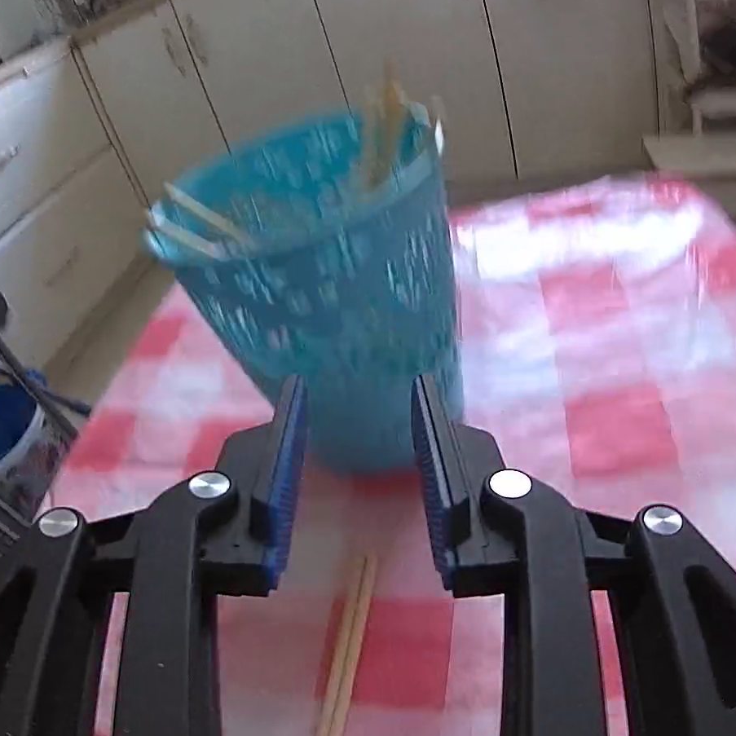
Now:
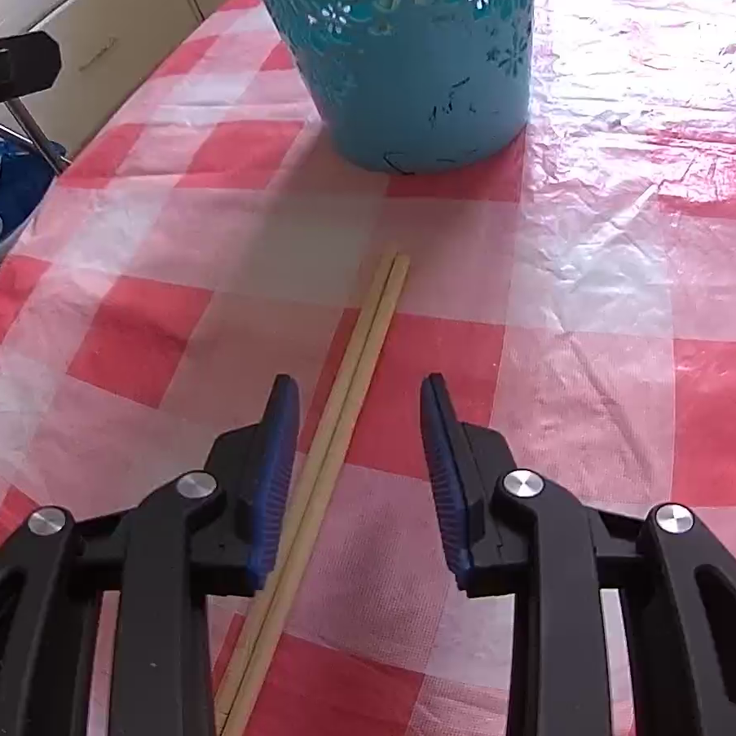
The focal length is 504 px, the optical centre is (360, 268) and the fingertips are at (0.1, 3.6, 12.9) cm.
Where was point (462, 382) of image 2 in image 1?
[428, 642]
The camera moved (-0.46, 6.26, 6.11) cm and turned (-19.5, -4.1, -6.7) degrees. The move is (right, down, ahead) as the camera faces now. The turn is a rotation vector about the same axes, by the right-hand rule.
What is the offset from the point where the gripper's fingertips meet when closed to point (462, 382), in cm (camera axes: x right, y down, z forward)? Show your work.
Same point in image 1: (428, 642)
Lens distortion: too large to triangulate
Depth ≈ 15.0 cm
Right of the camera = (x - centre x) × depth / focal length = (462 - 360) × 15.0 / 504 = 3.0 cm
Down from the camera = (y - centre y) × depth / focal length = (382 - 268) × 15.0 / 504 = 3.4 cm
Offset = (right, down, depth) - fingertips = (3.0, 3.4, 15.0) - (0.1, 3.6, 12.9) = (2.9, -0.2, 2.1) cm
If I closed now, would that point be between the fingertips? no
